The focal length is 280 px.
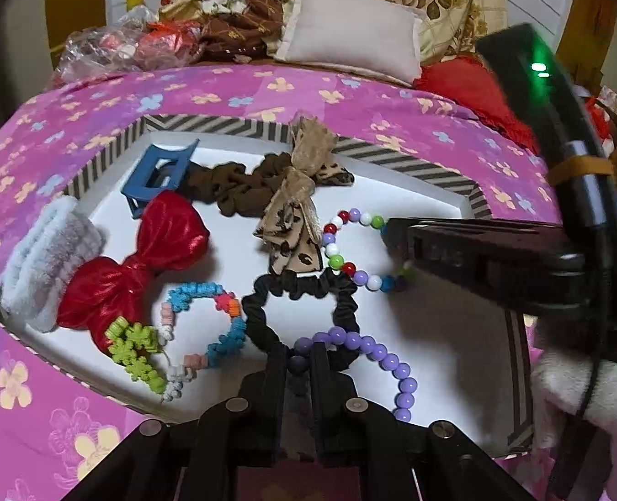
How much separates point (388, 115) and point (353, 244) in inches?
10.28

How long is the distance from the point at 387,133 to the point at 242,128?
0.640ft

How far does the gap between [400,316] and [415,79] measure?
2.431 ft

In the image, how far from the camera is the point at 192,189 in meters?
0.189

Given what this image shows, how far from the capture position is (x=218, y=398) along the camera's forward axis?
121 mm

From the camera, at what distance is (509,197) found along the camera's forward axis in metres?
0.303

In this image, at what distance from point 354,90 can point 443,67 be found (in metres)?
0.439

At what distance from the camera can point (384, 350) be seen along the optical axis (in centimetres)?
14.1

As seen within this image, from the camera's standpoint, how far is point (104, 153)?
0.608ft

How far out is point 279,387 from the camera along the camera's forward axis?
0.084 metres

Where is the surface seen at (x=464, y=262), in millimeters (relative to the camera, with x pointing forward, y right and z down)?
(81, 50, 3)

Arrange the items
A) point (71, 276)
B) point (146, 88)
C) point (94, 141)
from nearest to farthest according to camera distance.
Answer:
point (71, 276), point (94, 141), point (146, 88)

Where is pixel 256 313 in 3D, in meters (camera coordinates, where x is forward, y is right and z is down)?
(0.147, -0.028, 0.034)

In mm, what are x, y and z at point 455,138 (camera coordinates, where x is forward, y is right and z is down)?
(384, 236, -186)

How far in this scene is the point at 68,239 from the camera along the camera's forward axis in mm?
127

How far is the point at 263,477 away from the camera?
10.1cm

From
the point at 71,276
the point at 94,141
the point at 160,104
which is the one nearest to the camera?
the point at 71,276

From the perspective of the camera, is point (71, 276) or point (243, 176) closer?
point (71, 276)

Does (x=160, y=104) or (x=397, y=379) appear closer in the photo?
(x=397, y=379)

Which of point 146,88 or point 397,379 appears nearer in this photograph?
point 397,379

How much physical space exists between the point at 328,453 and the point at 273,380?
0.034 meters

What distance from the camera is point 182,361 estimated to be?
130 mm

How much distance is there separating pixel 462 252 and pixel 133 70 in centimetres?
77.5
